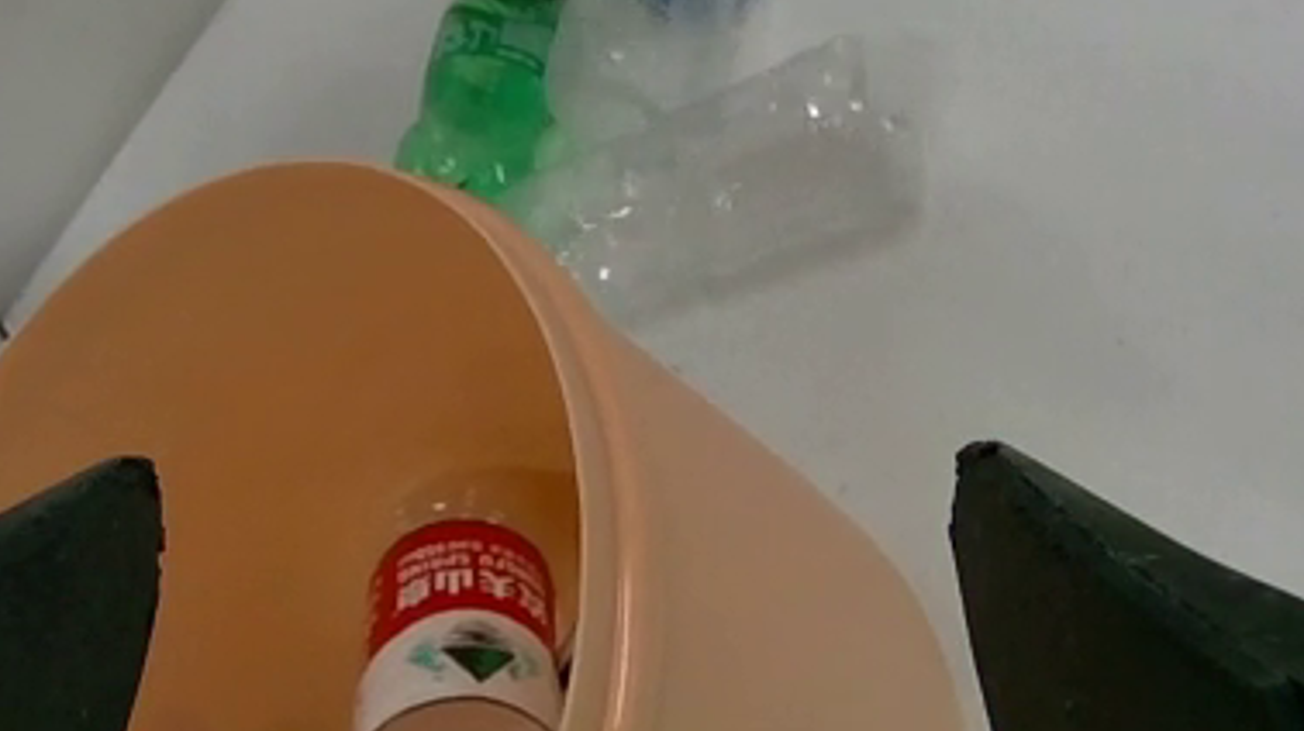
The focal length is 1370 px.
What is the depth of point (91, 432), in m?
0.391
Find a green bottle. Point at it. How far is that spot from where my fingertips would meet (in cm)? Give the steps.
Where the fingertips would meet: pixel (555, 479), depth ≈ 14.9 cm
Green bottle: pixel (484, 118), depth ≈ 60.8 cm
Forward = object depth − fingertip depth = 60.8 − 14.9 = 45.9 cm
Right of the fingertips ≈ -4.8 cm
Down from the fingertips ≈ -10.1 cm
Distance = √(forward² + right² + down²) = √(45.9² + (-4.8)² + (-10.1)²) = 47.2 cm
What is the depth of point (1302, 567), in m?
0.395
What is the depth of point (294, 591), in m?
0.451
